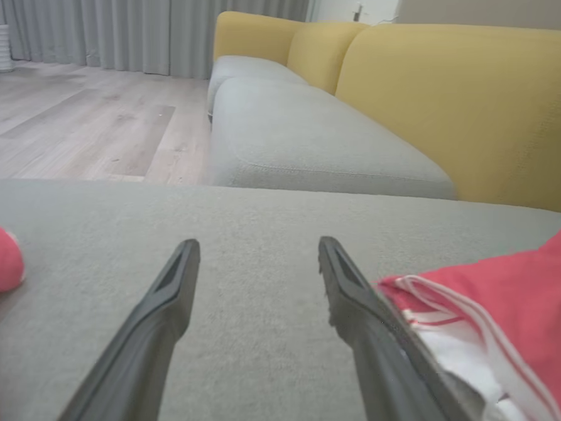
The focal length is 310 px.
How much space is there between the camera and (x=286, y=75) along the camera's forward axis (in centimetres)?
192.9

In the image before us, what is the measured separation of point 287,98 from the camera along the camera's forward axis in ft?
3.737

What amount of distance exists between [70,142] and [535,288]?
1.710 metres

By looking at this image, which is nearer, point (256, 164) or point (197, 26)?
point (256, 164)

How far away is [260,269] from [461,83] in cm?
83.9

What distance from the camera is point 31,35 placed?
9.773 ft

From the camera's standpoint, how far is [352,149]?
0.746 metres

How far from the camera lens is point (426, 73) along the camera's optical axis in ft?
3.188

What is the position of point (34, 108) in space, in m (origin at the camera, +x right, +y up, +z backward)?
(-1.490, 0.625, -1.737)

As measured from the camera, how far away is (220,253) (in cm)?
29.1

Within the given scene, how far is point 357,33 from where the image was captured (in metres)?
1.568

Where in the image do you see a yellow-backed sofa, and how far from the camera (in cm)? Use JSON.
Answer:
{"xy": [483, 93], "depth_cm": 76.9}

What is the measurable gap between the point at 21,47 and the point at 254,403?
171.69 inches

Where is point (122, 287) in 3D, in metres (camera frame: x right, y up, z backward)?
(-0.127, -0.062, -0.236)

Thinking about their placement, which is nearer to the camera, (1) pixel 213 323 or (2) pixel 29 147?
(1) pixel 213 323

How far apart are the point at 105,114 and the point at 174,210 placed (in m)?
1.867

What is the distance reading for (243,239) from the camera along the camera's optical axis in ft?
1.035

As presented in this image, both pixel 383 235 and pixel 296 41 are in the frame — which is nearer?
pixel 383 235
